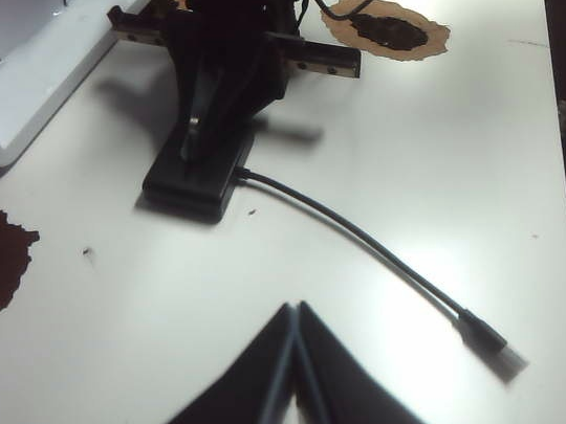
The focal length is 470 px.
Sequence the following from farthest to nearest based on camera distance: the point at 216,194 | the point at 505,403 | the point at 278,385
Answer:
1. the point at 216,194
2. the point at 505,403
3. the point at 278,385

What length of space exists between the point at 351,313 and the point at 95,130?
0.712ft

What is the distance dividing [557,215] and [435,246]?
0.278 ft

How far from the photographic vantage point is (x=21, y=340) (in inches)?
10.25

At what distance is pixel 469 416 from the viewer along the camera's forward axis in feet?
0.775

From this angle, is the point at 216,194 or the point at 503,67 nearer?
the point at 216,194

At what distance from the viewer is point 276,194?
306mm

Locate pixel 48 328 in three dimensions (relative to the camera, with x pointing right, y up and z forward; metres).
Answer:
(-0.126, -0.063, 0.263)

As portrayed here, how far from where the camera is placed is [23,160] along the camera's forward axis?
1.065ft

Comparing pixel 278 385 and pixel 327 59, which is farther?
pixel 327 59

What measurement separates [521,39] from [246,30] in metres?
0.254

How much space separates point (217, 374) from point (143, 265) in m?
0.078

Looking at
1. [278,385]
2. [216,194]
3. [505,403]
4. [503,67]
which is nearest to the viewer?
[278,385]

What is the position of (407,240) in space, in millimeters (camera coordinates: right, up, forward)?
(76, -17, 289)

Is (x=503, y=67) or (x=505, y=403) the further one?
(x=503, y=67)

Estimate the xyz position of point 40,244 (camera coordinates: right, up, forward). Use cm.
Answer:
(-14.5, -1.9, 29.1)

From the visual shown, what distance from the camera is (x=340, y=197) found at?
30.6 cm

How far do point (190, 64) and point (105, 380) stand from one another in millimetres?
186

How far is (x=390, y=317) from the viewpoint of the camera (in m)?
0.263

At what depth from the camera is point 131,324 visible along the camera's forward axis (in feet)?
0.865

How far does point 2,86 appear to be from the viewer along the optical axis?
336mm

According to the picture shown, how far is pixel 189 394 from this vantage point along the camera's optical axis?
244mm
